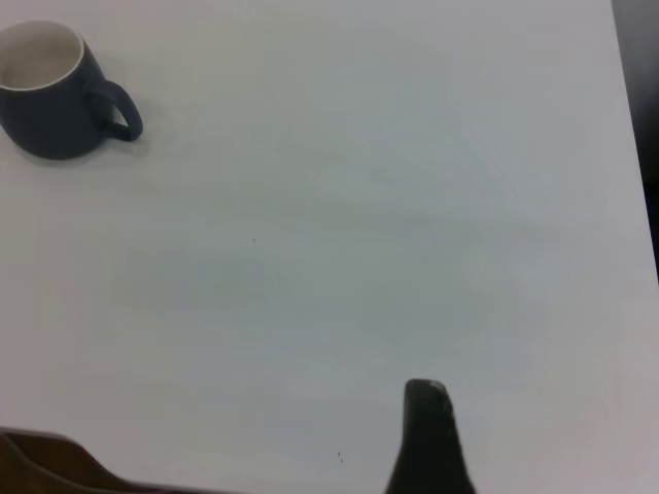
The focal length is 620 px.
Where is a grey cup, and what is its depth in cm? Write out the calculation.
Position in the image: (53, 94)
Edge pixels: (71, 29), (71, 157)
Span in pixels = 157 - 29 = 128 px
Real span ~ 10.7 cm
Distance = focal length * real span / span in pixels = 620 * 10.7 / 128 = 51.8 cm
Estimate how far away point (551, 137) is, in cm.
59.1
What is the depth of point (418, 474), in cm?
9.2
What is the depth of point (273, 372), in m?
0.471
